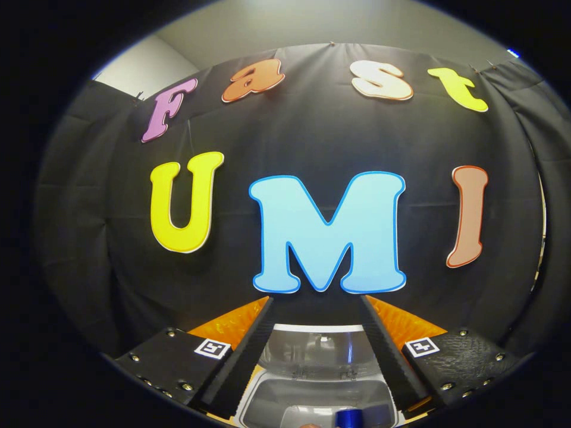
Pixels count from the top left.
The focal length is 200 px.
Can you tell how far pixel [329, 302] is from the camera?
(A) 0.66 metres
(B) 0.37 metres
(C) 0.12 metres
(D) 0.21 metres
B

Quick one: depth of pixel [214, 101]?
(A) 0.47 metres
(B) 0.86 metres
A

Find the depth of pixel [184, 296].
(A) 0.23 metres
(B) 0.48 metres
B

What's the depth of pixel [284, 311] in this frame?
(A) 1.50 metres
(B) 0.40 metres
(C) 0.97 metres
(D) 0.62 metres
B

